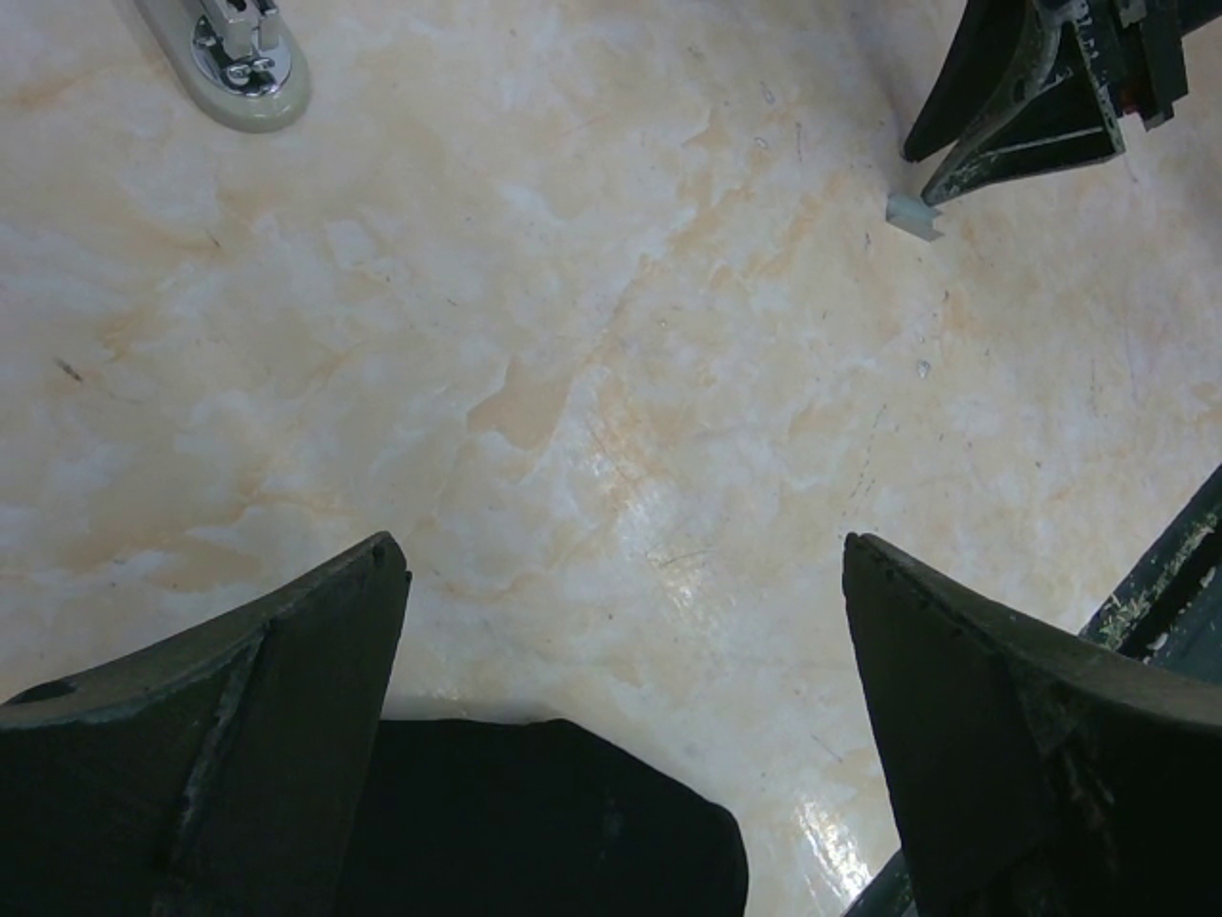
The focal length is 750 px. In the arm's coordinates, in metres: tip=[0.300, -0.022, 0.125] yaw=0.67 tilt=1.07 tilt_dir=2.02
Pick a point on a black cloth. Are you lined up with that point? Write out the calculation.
Black cloth: at (485, 820)
Going straight down, the gripper lands at: (502, 566)
Offset right in the picture ~ -0.007 m
Offset up in the picture ~ -0.078 m
Picture right, in the arm's axes = (cos(yaw), sin(yaw)) = (cos(0.67), sin(0.67)) = (0.784, 0.621)
Picture up, in the arm's axes = (-sin(yaw), cos(yaw)) = (-0.621, 0.784)
Move = offset right * picture right + offset up * picture up = -0.007 * (0.784, 0.621) + (-0.078) * (-0.621, 0.784) = (0.043, -0.065) m
New position = tip + move = (0.300, -0.022) + (0.043, -0.065) = (0.343, -0.087) m
Distance to move = sqrt(0.043**2 + (-0.065)**2) = 0.078 m
Lined up (within 0.02 m)? 0.078 >= 0.02, so no
